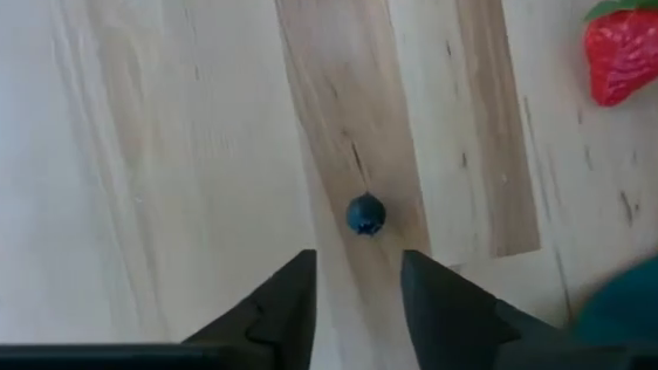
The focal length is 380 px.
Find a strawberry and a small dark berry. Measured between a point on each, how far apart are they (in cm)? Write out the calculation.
Strawberry: pixel (642, 35), depth: about 12.4 cm
Small dark berry: pixel (367, 211), depth: about 13.9 cm
Offset across the image: about 10.7 cm
Depth offset = 13.9 - 12.4 = 1.5 cm
Total distance = sqrt(offset across the image^2 + depth offset^2) = sqrt(10.7^2 + 1.5^2) = 10.8 cm
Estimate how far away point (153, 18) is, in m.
0.15
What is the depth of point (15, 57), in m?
0.15
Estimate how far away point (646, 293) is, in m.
0.14
